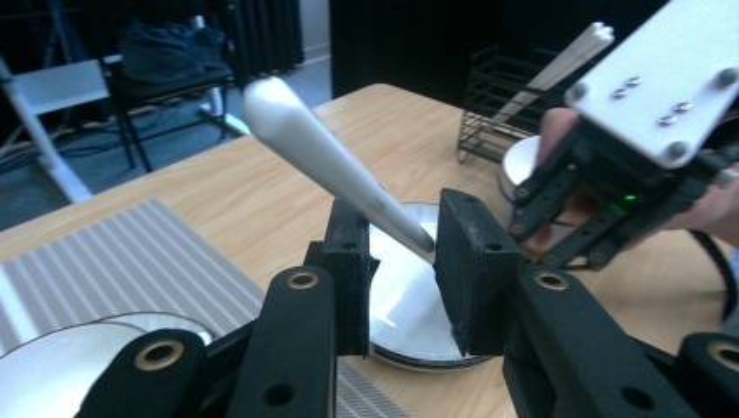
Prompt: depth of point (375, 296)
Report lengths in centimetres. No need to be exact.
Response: 33 cm

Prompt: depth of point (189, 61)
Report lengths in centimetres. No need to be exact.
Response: 129 cm

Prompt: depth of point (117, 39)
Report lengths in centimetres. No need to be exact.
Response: 121 cm

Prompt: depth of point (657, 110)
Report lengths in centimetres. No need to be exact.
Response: 16 cm

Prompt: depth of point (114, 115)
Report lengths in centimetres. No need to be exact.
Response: 192 cm

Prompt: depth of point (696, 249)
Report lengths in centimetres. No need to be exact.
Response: 41 cm

